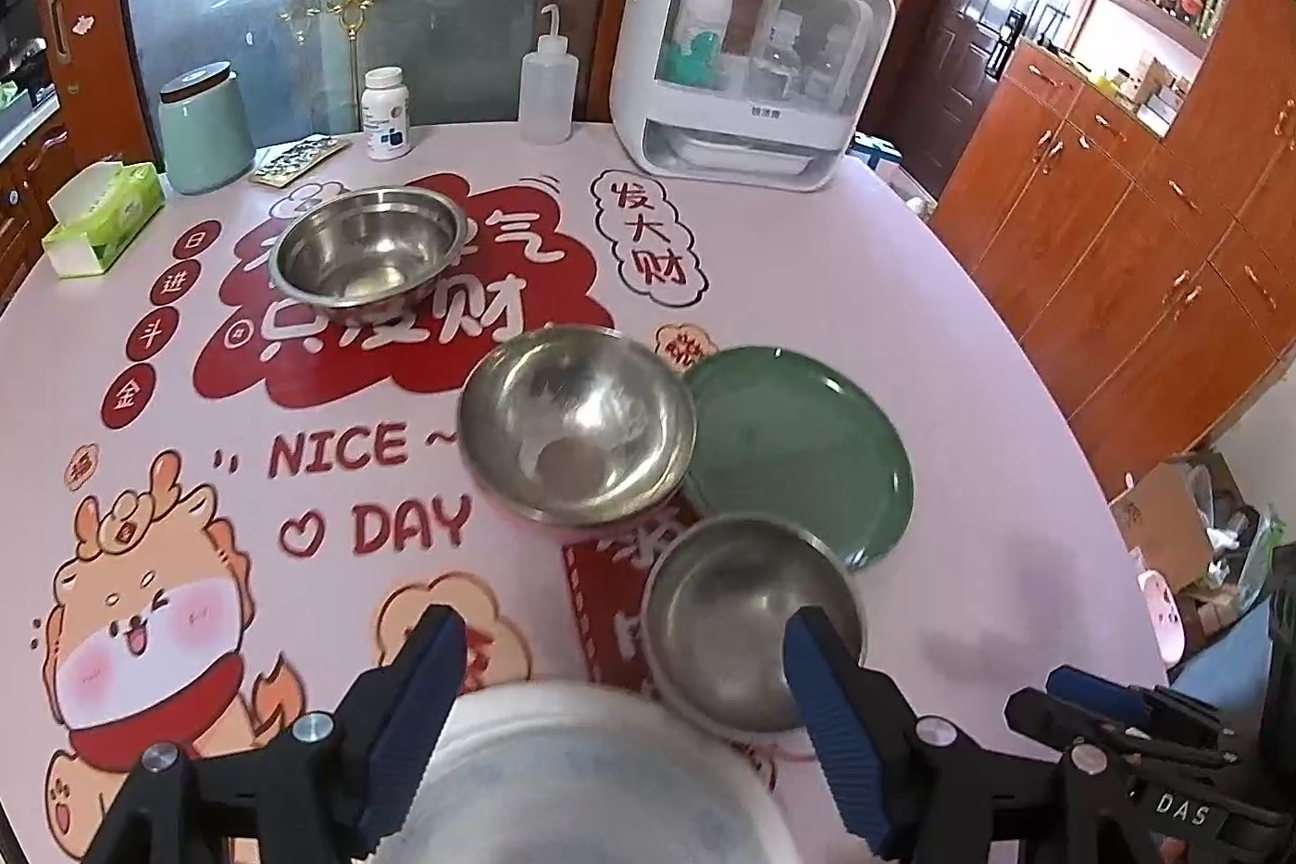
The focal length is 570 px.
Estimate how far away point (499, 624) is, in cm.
28.8
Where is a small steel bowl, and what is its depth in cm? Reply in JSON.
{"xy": [747, 617], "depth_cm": 27.4}
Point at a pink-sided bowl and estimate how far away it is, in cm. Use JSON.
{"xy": [577, 426], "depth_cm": 31.5}
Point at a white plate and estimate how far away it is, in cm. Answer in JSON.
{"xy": [584, 853], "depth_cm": 23.0}
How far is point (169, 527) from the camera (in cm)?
27.6
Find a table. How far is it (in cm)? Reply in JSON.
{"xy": [1038, 436], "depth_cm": 44.3}
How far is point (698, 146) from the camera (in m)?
0.521
